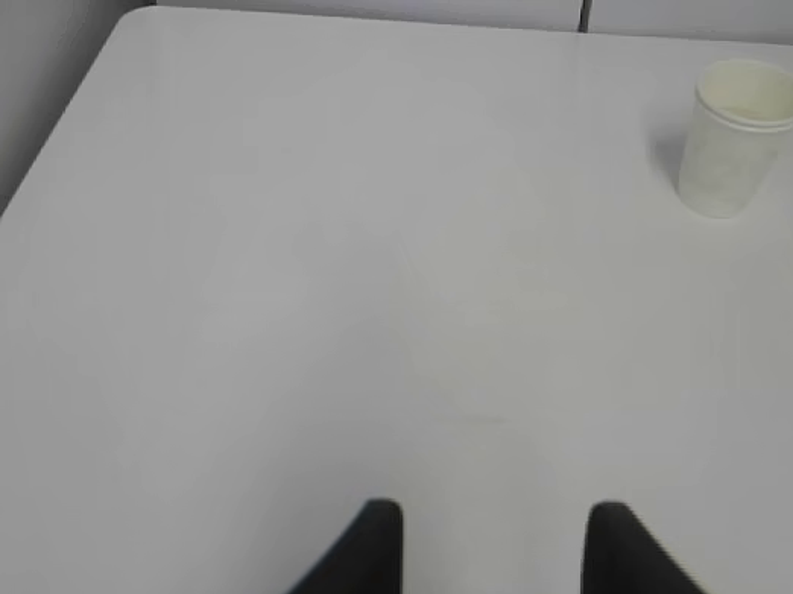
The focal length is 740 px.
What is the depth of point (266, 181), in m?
0.519
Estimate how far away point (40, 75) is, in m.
0.579
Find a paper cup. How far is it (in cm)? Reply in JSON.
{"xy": [751, 102], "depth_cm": 51.5}
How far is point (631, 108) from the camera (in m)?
0.605
